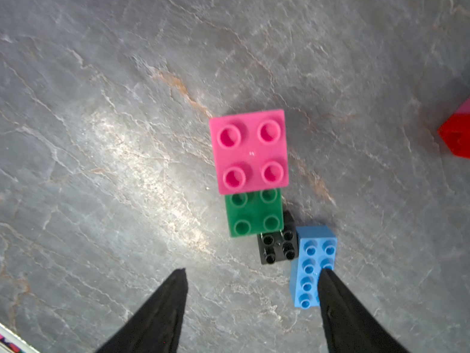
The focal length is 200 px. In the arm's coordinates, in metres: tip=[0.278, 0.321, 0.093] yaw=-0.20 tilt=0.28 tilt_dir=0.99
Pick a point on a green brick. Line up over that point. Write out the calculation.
Green brick: at (254, 209)
Where the gripper would land: (242, 210)
Error right in the image ~ 0.003 m
Error up in the image ~ 0.027 m
Image right, in the arm's axes = (cos(yaw), sin(yaw)) = (cos(-0.20), sin(-0.20)) = (0.980, -0.199)
Image up, in the arm's axes = (-sin(yaw), cos(yaw)) = (0.199, 0.980)
Move = error right * image right + error up * image up = 0.003 * (0.980, -0.199) + 0.027 * (0.199, 0.980) = (0.008, 0.026) m
New position = tip + move = (0.278, 0.321) + (0.008, 0.026) = (0.286, 0.347) m
Length of the move = sqrt(0.008**2 + 0.026**2) = 0.027 m
Already lined up (within 0.02 m)? 0.027 >= 0.02, so no
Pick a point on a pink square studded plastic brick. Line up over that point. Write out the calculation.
Pink square studded plastic brick: at (248, 136)
Where the gripper would land: (242, 210)
Error right in the image ~ -0.002 m
Error up in the image ~ 0.064 m
Image right, in the arm's axes = (cos(yaw), sin(yaw)) = (cos(-0.20), sin(-0.20)) = (0.980, -0.199)
Image up, in the arm's axes = (-sin(yaw), cos(yaw)) = (0.199, 0.980)
Move = error right * image right + error up * image up = -0.002 * (0.980, -0.199) + 0.064 * (0.199, 0.980) = (0.011, 0.063) m
New position = tip + move = (0.278, 0.321) + (0.011, 0.063) = (0.289, 0.384) m
Length of the move = sqrt(0.011**2 + 0.063**2) = 0.064 m
Already lined up (within 0.02 m)? 0.064 >= 0.02, so no
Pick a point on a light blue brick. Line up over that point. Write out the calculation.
Light blue brick: at (318, 240)
Where the gripper would land: (242, 210)
Error right in the image ~ 0.062 m
Error up in the image ~ -0.019 m
Image right, in the arm's axes = (cos(yaw), sin(yaw)) = (cos(-0.20), sin(-0.20)) = (0.980, -0.199)
Image up, in the arm's axes = (-sin(yaw), cos(yaw)) = (0.199, 0.980)
Move = error right * image right + error up * image up = 0.062 * (0.980, -0.199) + (-0.019) * (0.199, 0.980) = (0.057, -0.031) m
New position = tip + move = (0.278, 0.321) + (0.057, -0.031) = (0.335, 0.290) m
Length of the move = sqrt(0.057**2 + (-0.031)**2) = 0.065 m
Already lined up (within 0.02 m)? 0.065 >= 0.02, so no
